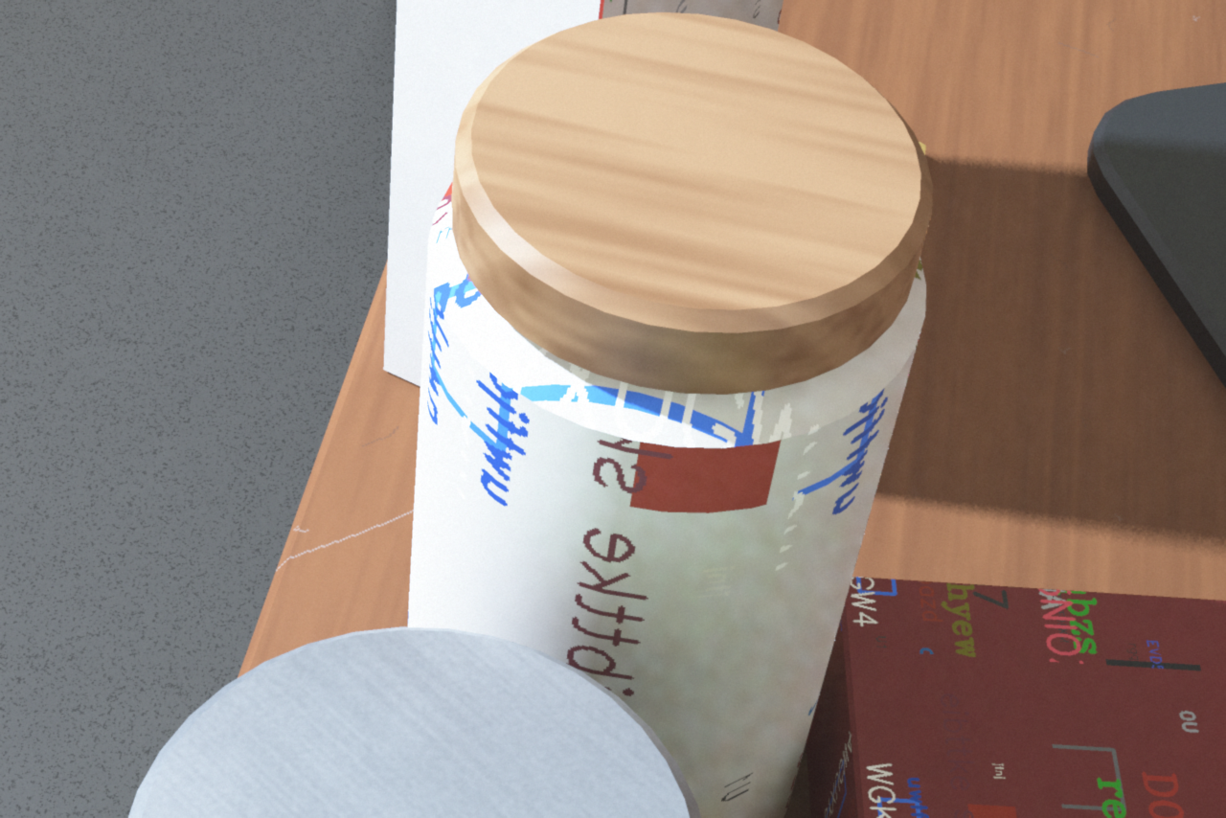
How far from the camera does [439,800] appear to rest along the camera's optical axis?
27.8 centimetres

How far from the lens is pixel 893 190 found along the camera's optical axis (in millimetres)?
295

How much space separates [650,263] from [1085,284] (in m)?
0.242

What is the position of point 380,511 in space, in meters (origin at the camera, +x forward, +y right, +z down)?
(0.436, -0.045, 0.020)

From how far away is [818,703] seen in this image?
397 millimetres

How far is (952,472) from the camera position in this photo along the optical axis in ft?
1.501

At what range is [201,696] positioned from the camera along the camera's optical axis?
3.757 feet

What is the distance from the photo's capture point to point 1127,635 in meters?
0.383

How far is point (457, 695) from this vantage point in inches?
11.37

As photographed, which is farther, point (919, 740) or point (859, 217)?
point (919, 740)

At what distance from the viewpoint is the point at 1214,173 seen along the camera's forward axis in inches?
20.31

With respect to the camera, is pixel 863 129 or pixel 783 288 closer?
pixel 783 288

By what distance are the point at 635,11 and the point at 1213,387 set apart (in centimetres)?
16.8

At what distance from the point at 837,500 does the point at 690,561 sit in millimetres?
23

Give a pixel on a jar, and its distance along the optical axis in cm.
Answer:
(669, 374), 28.2 cm

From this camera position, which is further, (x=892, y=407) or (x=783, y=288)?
(x=892, y=407)

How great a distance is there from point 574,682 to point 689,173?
6.8 centimetres

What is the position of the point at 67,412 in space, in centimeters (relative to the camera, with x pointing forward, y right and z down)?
(126.7, -30.6, 0.2)
